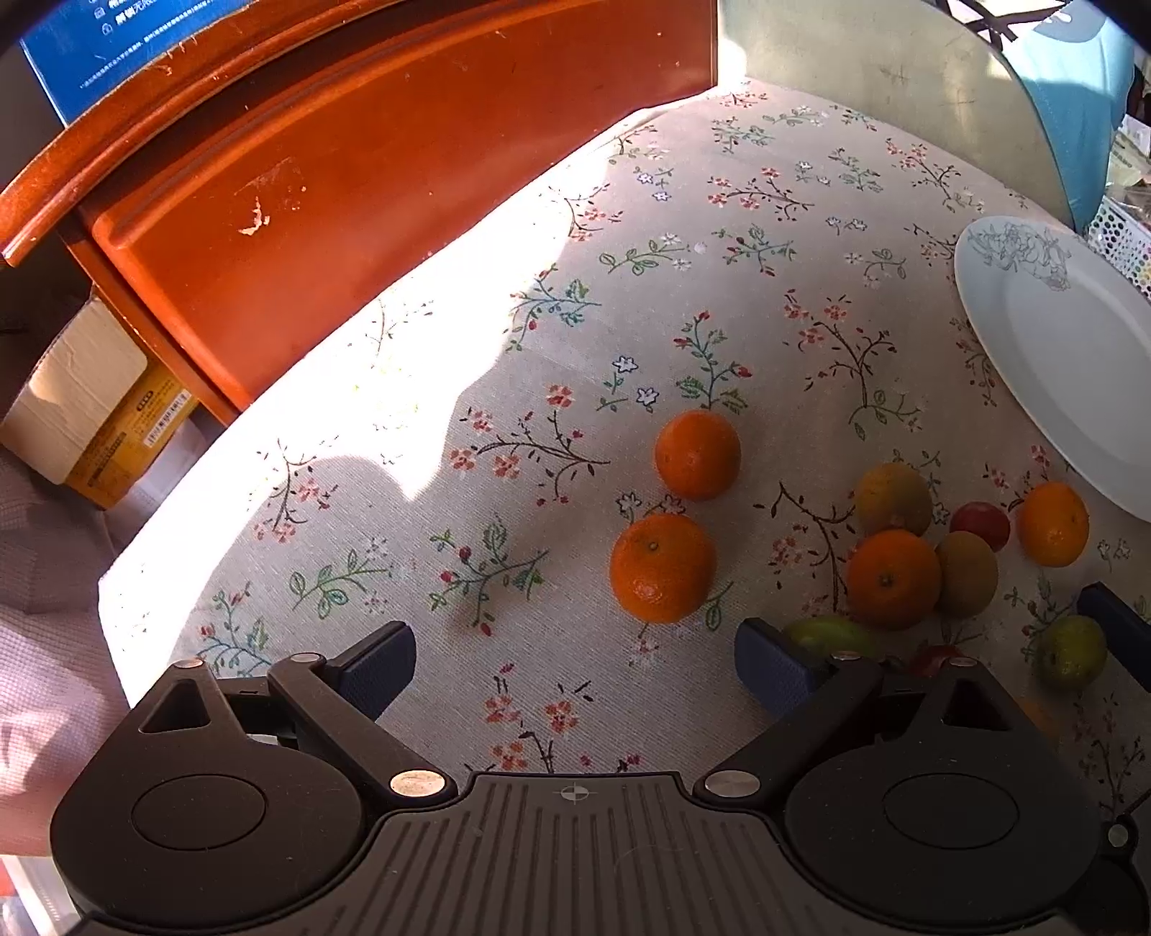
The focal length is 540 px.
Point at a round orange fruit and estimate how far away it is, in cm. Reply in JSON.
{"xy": [697, 446], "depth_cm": 16.8}
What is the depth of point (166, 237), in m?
0.158
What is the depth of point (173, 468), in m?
0.341
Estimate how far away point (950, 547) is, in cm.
14.4
